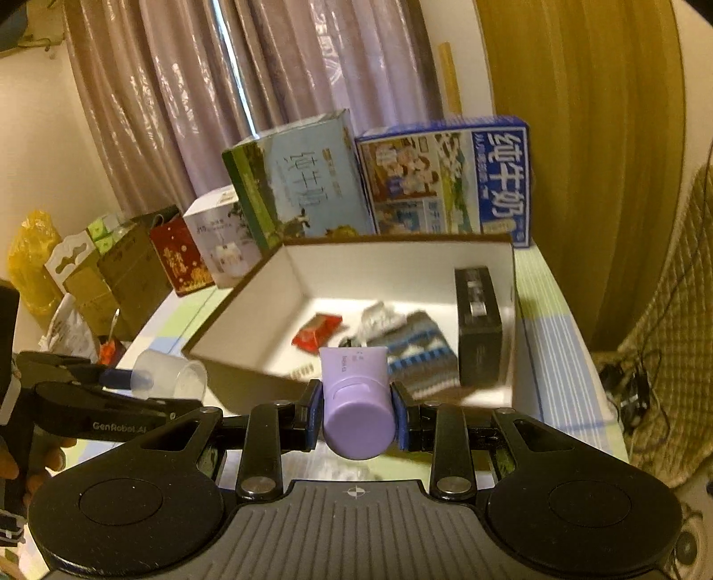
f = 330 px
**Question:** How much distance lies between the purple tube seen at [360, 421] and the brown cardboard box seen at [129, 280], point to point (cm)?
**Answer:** 135.6

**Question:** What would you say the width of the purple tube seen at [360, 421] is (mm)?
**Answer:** 24

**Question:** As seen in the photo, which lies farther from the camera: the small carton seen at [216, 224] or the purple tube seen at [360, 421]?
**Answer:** small carton

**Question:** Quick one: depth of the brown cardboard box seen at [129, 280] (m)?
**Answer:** 1.109

